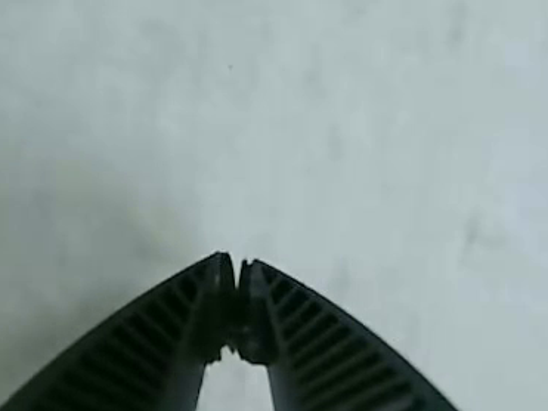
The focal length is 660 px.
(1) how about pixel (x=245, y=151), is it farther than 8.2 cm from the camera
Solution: Yes
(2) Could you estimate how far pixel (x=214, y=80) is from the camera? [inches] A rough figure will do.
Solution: 6
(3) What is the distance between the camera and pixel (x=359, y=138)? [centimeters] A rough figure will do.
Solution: 16
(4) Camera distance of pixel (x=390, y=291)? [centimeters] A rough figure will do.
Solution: 16
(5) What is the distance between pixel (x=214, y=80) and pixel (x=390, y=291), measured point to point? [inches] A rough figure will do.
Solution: 3
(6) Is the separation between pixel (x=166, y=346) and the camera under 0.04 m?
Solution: No
